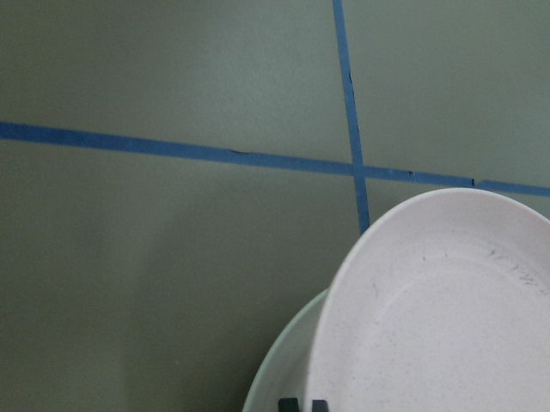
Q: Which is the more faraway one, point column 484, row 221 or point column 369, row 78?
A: point column 369, row 78
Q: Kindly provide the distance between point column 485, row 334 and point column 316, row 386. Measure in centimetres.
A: 11.1 centimetres
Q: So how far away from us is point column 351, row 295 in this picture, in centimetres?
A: 18.9 centimetres
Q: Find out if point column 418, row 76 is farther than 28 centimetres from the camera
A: yes
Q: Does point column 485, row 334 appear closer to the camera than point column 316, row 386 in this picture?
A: no
